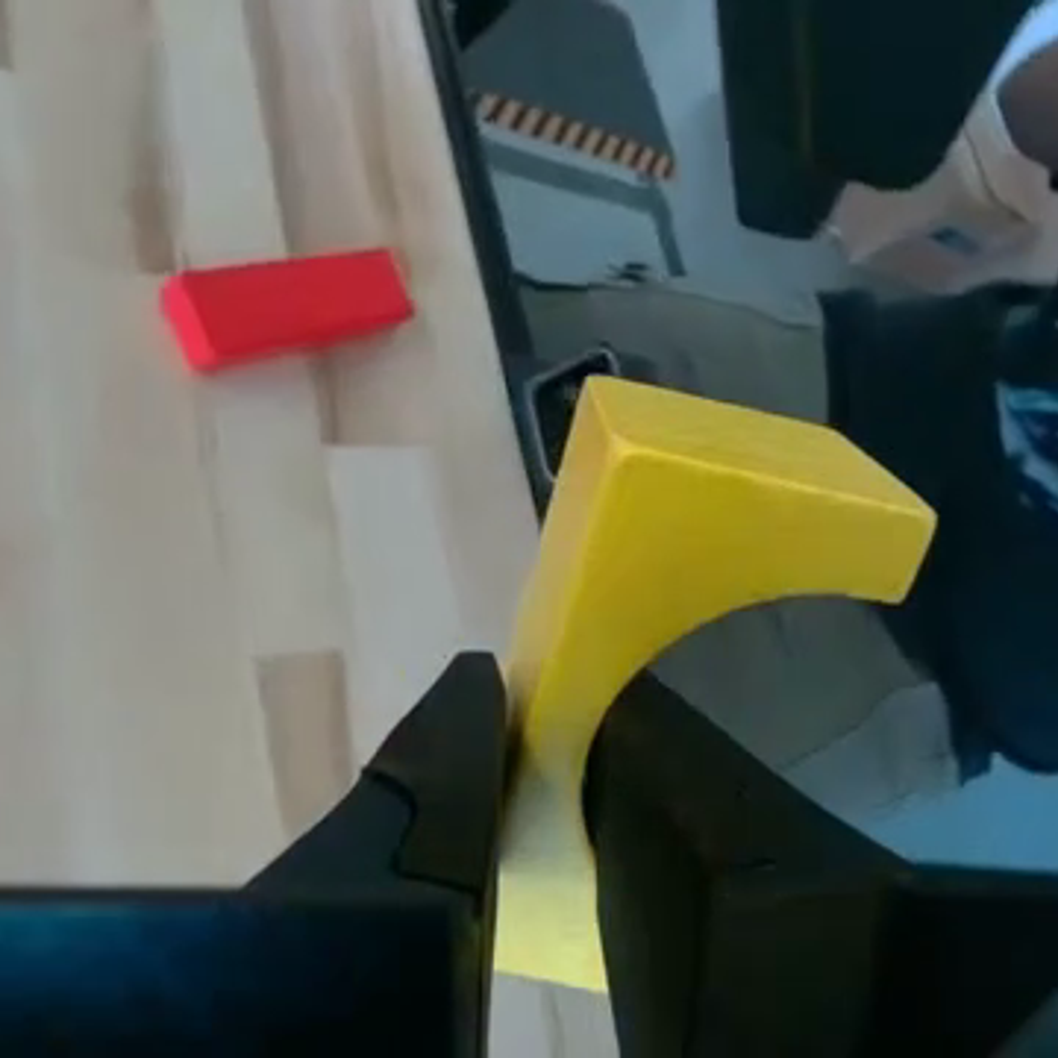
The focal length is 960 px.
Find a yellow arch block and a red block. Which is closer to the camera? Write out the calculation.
Yellow arch block: pixel (724, 509), depth ≈ 8.4 cm
Red block: pixel (265, 310), depth ≈ 31.2 cm
Depths: 8.4 < 31.2
Closer: yellow arch block
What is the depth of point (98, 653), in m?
0.26
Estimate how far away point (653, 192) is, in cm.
230.8
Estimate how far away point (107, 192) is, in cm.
30.5
